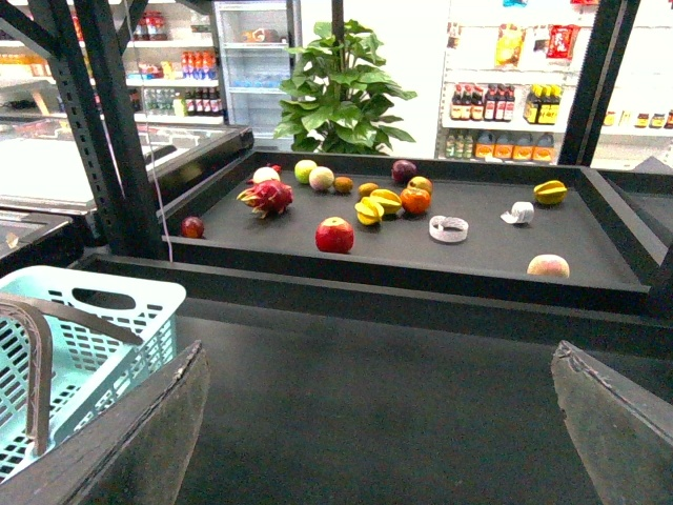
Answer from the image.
Query: Horizontally in the photo, is the path from the fruit tray at pixel [613, 255] to the red apple at pixel [334, 236] to the right or to the left?
Result: left
Query: right or left: where does the fruit tray at pixel [613, 255] have to go to get to the dragon fruit at pixel [267, 197]?
Result: left
Query: Is the dragon fruit at pixel [267, 197] over 1.9 in across?
Result: yes
